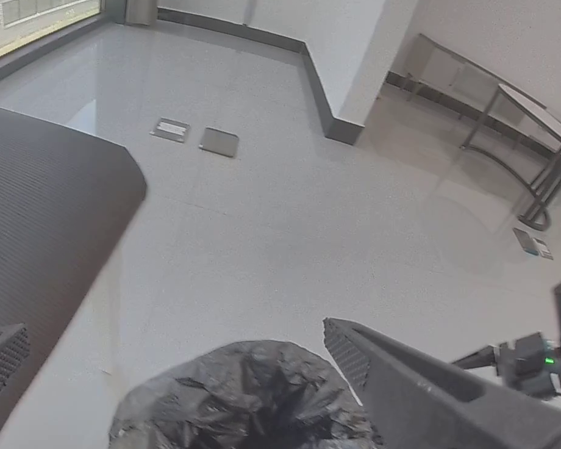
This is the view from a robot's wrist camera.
Input: Report the depth value at the point at (337, 429). Give it in centimetres. No need to be exact.
Output: 33cm
Input: What distance separates the point at (359, 63) from the camera in centimetres? No need to be exact.
Output: 112cm
Input: Estimate the depth separation of the point at (334, 28) relative to the point at (69, 394). Give it in centimetres. No need to be exact.
Output: 107cm
Input: What depth does the camera see the point at (281, 218) at in centimetres? No need to be exact.
Output: 88cm
Input: Checking: how far is the point at (19, 349) from my camera right now in centimetres? No need to be exact.
Output: 7cm
Input: depth of the point at (394, 246)
Give it in centimetres. No need to be exact.
Output: 98cm
Input: What distance separates the point at (19, 349) from the point at (394, 246) in centimetres? No need to be exact.
Output: 100cm
